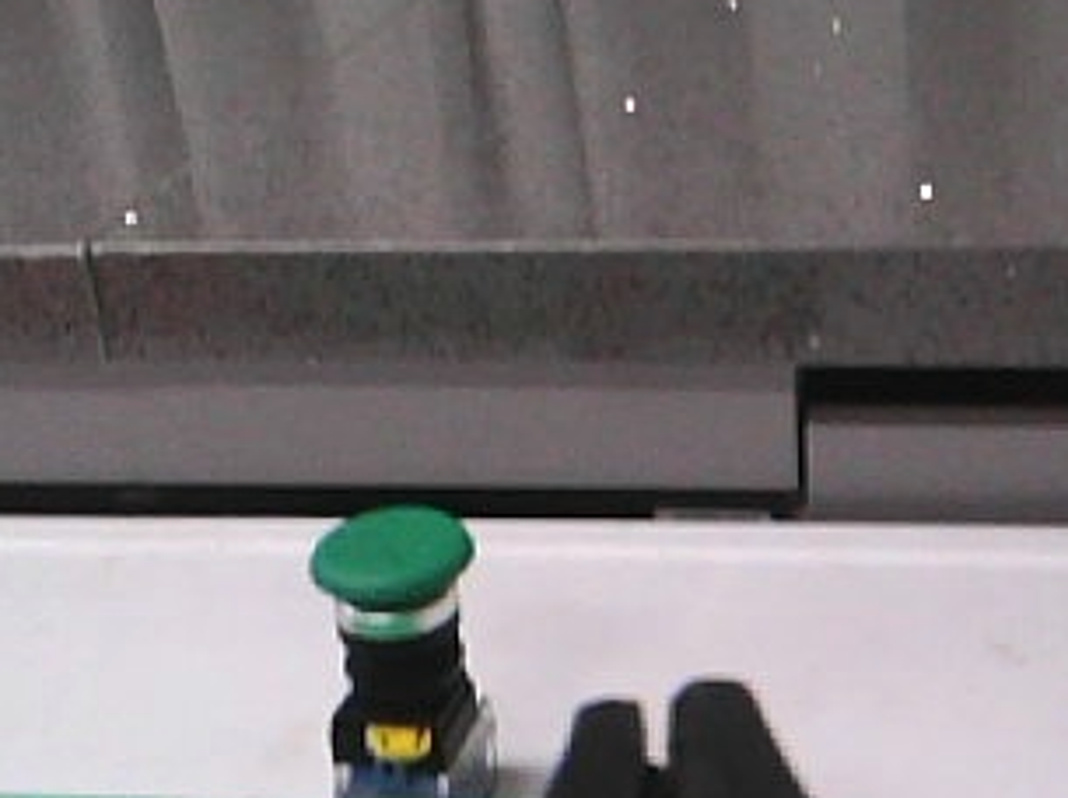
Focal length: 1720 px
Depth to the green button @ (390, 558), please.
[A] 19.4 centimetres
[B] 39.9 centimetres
[B]
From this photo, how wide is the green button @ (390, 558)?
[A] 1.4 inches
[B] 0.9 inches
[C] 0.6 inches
[A]
